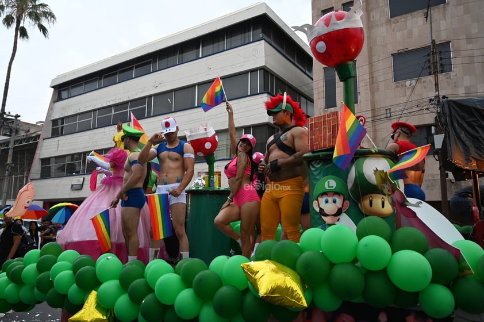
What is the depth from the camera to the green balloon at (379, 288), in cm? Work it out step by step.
Opposite edges: (381, 270), (381, 307)
Actual size parallel to the image plane ≈ 22.2 cm
Size in the image = 307 - 270 = 37 px
Focal length ≈ 360 px
Distance = focal length × actual size / size in the image = 360 × 22.2 / 37 = 216.0 cm
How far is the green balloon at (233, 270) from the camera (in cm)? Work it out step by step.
Opposite edges: (240, 255), (240, 290)
Actual size parallel to the image plane ≈ 24.5 cm
Size in the image = 290 - 255 = 35 px
Distance = focal length × actual size / size in the image = 360 × 24.5 / 35 = 252.0 cm
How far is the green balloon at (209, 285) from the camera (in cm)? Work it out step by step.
Opposite edges: (215, 272), (197, 296)
Actual size parallel to the image plane ≈ 20.9 cm
Size in the image = √((215 - 197)² + (296 - 272)²) = 30 px
Distance = focal length × actual size / size in the image = 360 × 20.9 / 30 = 250.8 cm
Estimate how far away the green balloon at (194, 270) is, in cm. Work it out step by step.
Opposite edges: (203, 260), (183, 283)
Actual size parallel to the image plane ≈ 21.9 cm
Size in the image = √((203 - 183)² + (283 - 260)²) = 30 px
Distance = focal length × actual size / size in the image = 360 × 21.9 / 30 = 262.8 cm
